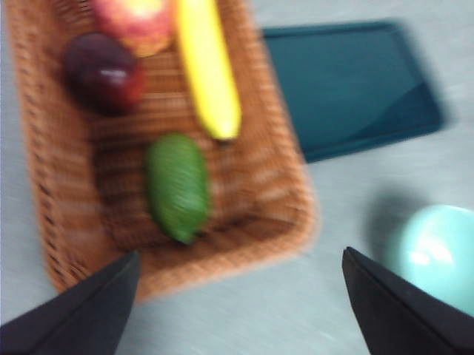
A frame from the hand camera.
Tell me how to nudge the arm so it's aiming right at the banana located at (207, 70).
The planar move that aligns the end effector with the banana located at (207, 70) is 3.2 centimeters to the left and 5.6 centimeters up.

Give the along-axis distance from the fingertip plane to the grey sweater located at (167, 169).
I don't see any grey sweater in this image.

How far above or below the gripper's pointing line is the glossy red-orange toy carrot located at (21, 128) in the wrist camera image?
No glossy red-orange toy carrot in view, so I can't say.

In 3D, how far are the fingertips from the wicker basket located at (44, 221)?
Measured from the fingertips, the wicker basket located at (44, 221) is 16.3 centimeters away.

